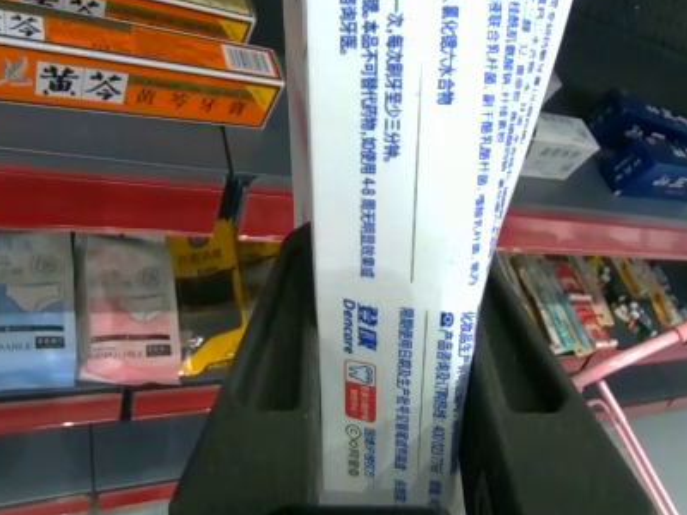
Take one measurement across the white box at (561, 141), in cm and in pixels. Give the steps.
Physical size ≈ 5.9 cm
Endpoints: (557, 179), (565, 118)
Size in pixels = sqrt((565 - 557)^2 + (179 - 118)^2) = 62 px
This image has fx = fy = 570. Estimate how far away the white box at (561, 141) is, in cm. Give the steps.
Distance = focal length * physical size / size in pixels = 570 * 5.9 / 62 = 54.2 cm
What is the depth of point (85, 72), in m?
0.33
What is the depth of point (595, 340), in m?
1.13
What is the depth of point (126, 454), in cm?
101.7
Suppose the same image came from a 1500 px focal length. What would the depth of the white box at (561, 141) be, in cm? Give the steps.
Distance = focal length * physical size / size in pixels = 1500 * 5.9 / 62 = 142.7 cm
